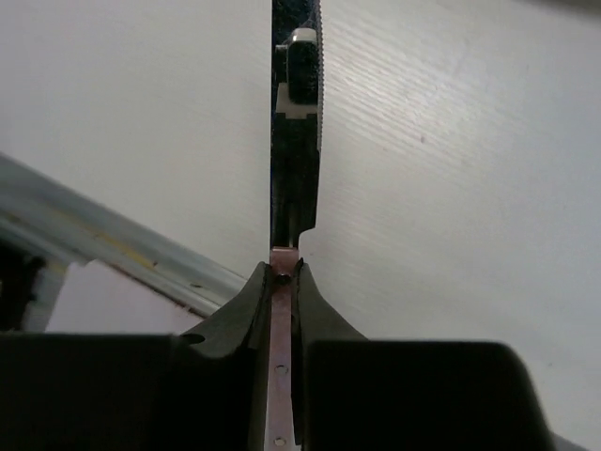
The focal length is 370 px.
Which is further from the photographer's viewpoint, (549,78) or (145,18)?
(145,18)

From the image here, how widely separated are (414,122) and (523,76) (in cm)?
6.7

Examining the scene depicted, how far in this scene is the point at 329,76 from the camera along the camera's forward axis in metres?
0.227

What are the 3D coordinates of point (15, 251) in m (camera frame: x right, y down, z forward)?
(-0.213, 0.015, 0.271)

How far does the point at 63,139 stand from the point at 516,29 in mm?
301

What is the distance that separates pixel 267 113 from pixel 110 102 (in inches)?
4.31

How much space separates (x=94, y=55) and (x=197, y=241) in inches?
5.63

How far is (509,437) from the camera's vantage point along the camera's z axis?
0.029 m

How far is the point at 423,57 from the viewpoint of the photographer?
21.9cm

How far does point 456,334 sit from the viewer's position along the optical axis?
0.240 metres

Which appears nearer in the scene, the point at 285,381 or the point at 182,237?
the point at 285,381

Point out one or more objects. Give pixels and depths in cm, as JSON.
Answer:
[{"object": "knife", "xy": [296, 141], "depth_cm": 11.8}]

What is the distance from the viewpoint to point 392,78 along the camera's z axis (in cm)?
22.3

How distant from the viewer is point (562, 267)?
225 millimetres

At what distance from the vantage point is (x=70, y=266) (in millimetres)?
269

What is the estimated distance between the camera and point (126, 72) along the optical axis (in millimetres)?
244

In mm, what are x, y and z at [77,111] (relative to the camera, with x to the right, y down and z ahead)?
(-155, -83, 252)

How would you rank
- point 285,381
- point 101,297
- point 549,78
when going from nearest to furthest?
point 285,381 < point 549,78 < point 101,297
